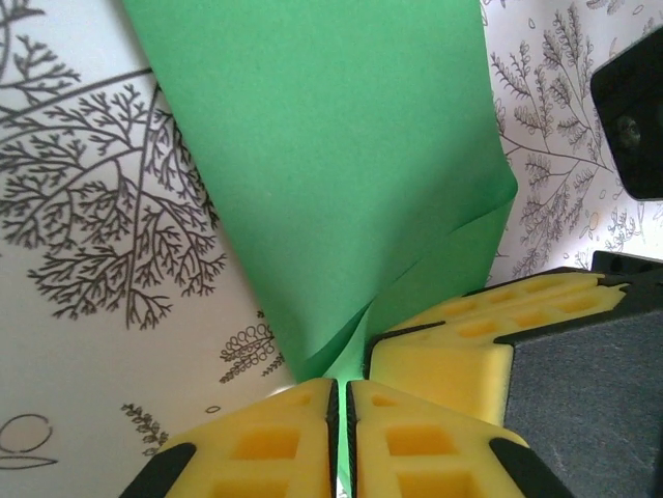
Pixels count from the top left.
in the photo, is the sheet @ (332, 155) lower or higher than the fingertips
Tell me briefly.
The sheet @ (332, 155) is higher in the photo.
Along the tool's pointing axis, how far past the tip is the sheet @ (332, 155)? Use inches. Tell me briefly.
1.0 in more.
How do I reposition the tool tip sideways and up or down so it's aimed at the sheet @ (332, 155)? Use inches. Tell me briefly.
0.1 in to the left and 2.0 in up.
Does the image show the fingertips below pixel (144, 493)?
No.
